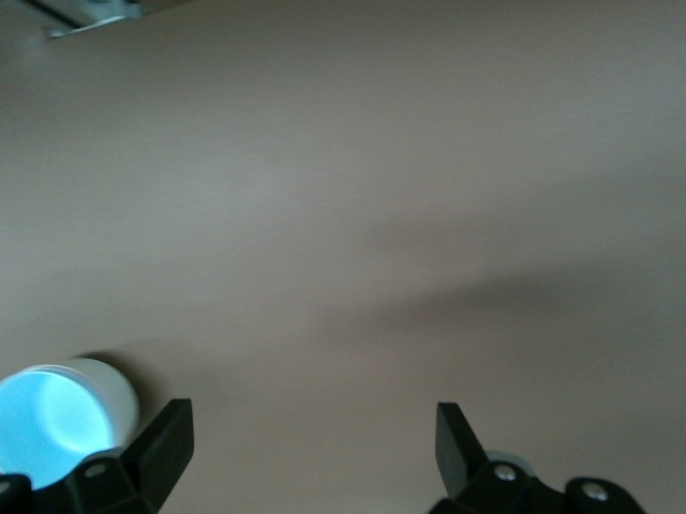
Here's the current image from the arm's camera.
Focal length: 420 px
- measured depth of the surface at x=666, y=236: 35 cm.
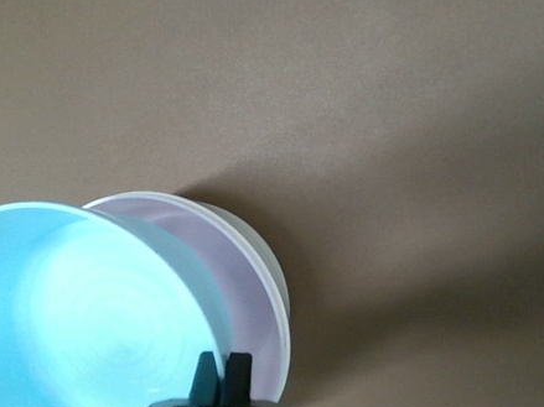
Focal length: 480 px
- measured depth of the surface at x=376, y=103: 21 cm.
